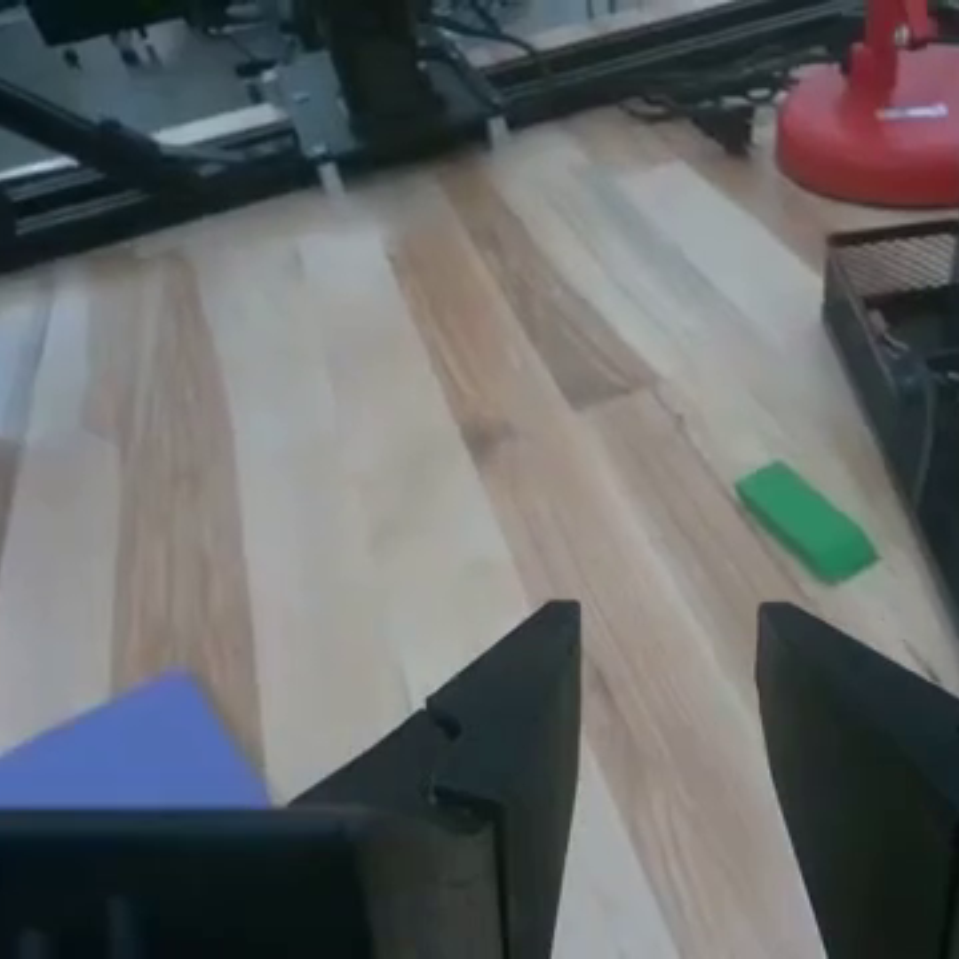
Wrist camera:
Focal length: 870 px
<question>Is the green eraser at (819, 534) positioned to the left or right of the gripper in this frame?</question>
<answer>Right</answer>
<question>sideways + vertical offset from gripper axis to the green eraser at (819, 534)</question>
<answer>Right: 6.1cm, down: 5.5cm</answer>
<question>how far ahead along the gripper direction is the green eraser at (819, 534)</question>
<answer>15.4cm</answer>
